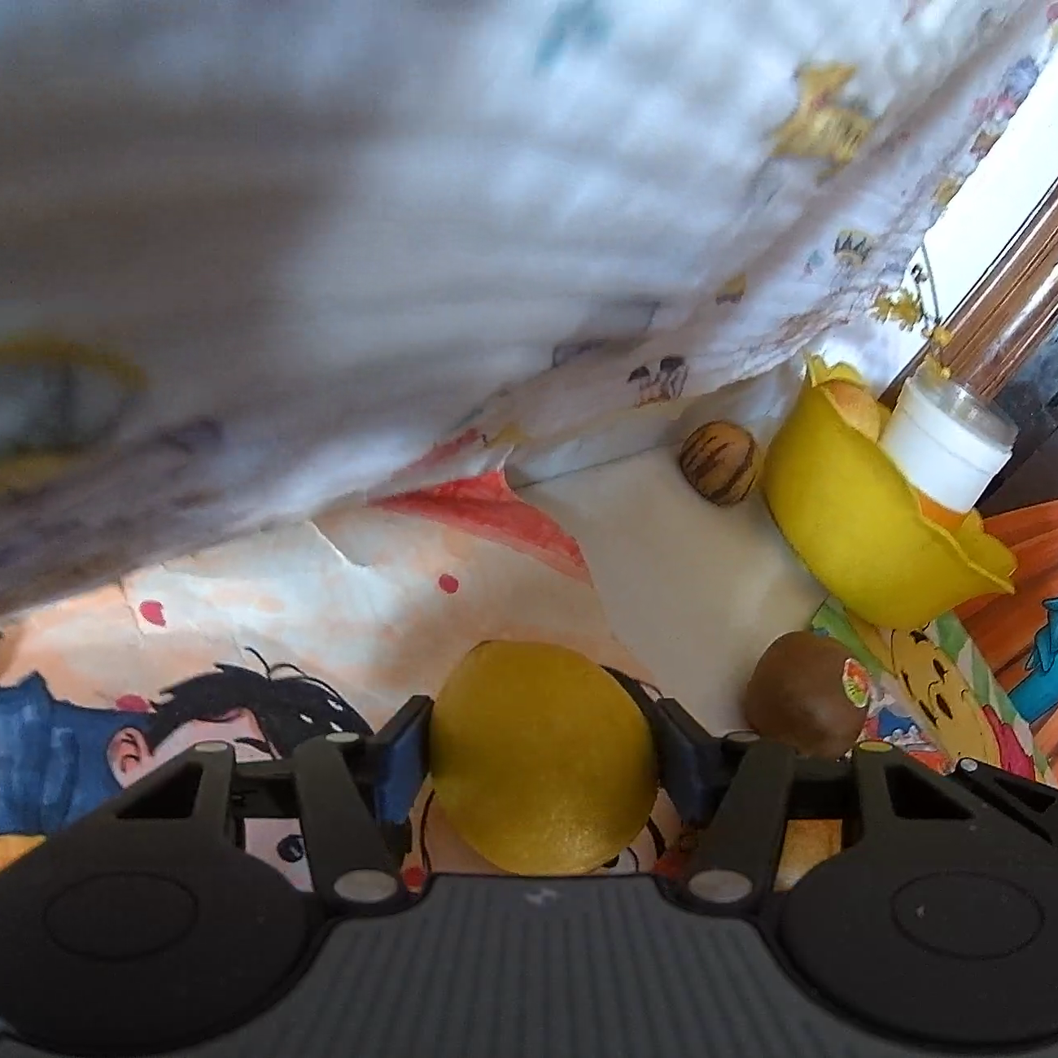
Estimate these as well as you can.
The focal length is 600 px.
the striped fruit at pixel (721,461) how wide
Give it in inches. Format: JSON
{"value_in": 1.9}
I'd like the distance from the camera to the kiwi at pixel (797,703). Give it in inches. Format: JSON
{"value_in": 8.7}
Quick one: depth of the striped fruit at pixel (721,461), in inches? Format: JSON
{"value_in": 13.4}
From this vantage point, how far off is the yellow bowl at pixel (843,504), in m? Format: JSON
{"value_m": 0.318}
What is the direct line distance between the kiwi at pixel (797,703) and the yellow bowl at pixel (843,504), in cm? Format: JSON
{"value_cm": 15.0}
